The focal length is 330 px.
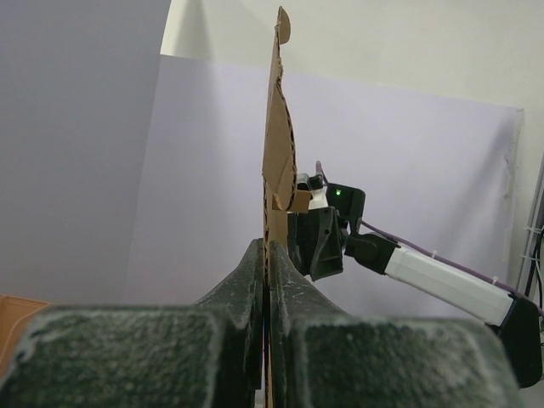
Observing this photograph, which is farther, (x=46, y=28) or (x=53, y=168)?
(x=53, y=168)

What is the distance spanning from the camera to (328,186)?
58.2 cm

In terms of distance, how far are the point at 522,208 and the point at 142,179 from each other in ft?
3.422

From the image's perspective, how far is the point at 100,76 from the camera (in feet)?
2.499

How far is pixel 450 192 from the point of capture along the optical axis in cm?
86.2

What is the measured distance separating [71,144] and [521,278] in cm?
104.7

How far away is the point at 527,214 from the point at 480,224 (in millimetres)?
128

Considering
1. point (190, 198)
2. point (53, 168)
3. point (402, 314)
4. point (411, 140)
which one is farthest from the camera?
point (190, 198)

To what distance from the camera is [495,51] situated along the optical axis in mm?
890

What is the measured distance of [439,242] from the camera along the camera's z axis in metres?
0.859

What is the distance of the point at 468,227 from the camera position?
85.1 cm

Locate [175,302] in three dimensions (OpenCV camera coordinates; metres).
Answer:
(-0.276, 0.277, 0.958)

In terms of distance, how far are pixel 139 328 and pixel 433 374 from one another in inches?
1.28

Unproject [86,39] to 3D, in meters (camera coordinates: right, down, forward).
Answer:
(-0.397, -0.358, 0.706)

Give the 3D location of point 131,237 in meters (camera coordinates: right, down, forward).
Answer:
(-0.412, 0.092, 0.977)

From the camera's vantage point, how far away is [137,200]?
977 millimetres

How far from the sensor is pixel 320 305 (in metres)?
0.080

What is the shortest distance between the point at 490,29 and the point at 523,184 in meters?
0.430

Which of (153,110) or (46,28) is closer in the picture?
(46,28)

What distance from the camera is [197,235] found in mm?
946

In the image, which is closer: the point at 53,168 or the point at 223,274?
the point at 53,168

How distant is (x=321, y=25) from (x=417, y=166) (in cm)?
48.0

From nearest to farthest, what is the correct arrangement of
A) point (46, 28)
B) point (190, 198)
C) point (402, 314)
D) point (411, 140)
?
point (46, 28) → point (402, 314) → point (411, 140) → point (190, 198)
